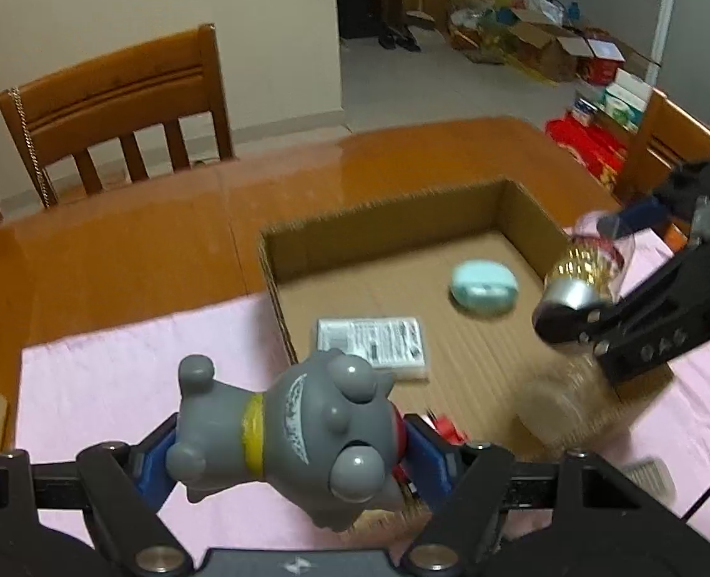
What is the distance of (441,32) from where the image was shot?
3.36 metres

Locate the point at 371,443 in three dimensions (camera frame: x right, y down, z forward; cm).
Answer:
(0.5, 4.3, 12.5)

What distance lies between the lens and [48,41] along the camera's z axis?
141.7 cm

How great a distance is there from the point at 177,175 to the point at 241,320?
0.28 meters

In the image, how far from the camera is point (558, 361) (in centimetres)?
35.9

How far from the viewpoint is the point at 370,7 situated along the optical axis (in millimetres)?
3391

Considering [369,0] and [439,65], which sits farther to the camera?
[369,0]

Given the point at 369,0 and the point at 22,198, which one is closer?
the point at 22,198

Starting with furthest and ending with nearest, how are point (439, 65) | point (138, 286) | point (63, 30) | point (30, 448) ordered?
point (439, 65) → point (63, 30) → point (138, 286) → point (30, 448)

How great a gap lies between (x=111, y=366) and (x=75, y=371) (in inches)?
1.47

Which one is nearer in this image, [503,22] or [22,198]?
[22,198]

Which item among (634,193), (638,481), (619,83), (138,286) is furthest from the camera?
(619,83)

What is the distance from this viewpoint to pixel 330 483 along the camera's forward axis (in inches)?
4.61

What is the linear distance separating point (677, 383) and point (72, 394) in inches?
21.73

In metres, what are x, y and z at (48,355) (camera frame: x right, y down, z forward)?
(-0.287, 0.061, 0.369)

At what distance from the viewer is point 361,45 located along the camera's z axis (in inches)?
124.60

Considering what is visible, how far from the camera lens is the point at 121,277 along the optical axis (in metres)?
0.44

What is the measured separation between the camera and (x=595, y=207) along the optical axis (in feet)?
1.76

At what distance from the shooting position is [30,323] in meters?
0.40

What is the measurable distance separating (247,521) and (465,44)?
3622 millimetres

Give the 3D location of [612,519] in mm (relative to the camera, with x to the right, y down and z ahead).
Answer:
(46, 39, 65)

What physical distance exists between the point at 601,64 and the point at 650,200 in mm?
3413

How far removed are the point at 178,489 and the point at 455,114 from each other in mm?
2415
